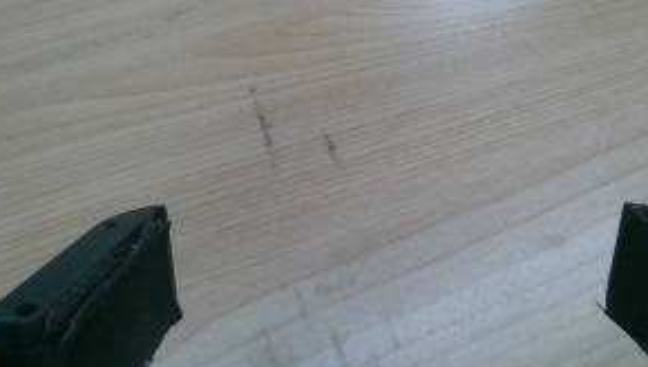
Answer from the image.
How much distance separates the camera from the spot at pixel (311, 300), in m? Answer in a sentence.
Measured from the camera, the spot at pixel (311, 300) is 0.147 meters away.
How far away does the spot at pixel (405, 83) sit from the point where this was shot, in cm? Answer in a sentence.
The spot at pixel (405, 83) appears at a camera distance of 18.7 centimeters.
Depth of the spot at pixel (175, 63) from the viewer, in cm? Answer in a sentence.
Along the camera's viewing axis, the spot at pixel (175, 63) is 20.1 centimeters out.
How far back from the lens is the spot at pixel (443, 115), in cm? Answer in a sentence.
Seen from the camera, the spot at pixel (443, 115) lies at a depth of 17.8 centimeters.
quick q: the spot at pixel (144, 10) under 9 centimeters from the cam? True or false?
false
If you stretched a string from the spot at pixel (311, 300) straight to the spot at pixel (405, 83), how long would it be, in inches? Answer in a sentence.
The segment joining the spot at pixel (311, 300) and the spot at pixel (405, 83) has a length of 3.6 inches.
